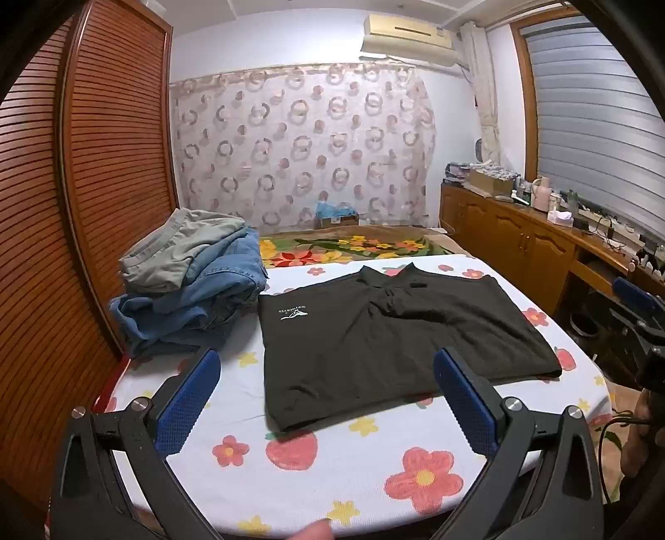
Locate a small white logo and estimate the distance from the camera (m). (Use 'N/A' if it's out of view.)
<292, 314>, 0.378 metres
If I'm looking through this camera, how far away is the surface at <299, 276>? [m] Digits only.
0.489
